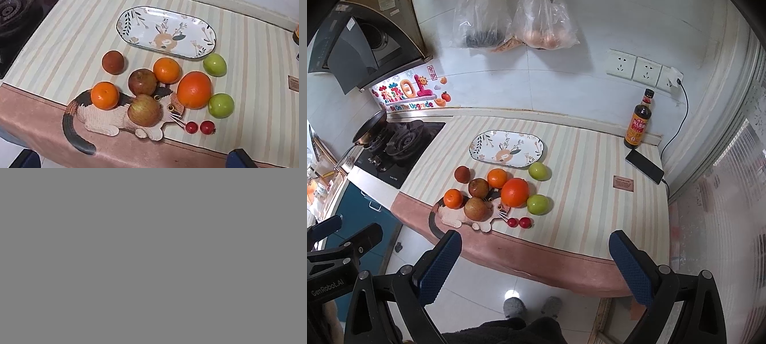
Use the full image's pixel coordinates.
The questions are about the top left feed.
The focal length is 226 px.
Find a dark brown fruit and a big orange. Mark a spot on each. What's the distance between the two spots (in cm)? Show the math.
Dark brown fruit: at (113, 63), depth ≈ 53.3 cm
Big orange: at (194, 89), depth ≈ 47.2 cm
Difference across the image ≈ 19.0 cm
Depth difference = 53.3 − 47.2 = 6.1 cm
Straight-line distance = √(difference across the image² + depth difference²) = √(19.0² + 6.1²) = 20.0 cm
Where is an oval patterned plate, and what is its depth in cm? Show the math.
Position in the image: (165, 33)
Edges: (117, 19), (215, 44)
Size in pixels = √((215 − 117)² + (44 − 19)²) = 101 px
Actual size ≈ 28.6 cm
Distance from the camera = focal length × actual size / size in pixels = 226 × 28.6 / 101 = 64.0 cm
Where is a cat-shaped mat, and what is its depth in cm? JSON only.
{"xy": [120, 117], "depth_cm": 50.9}
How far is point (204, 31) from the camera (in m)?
0.613
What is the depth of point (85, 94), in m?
0.541
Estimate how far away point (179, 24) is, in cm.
64.1
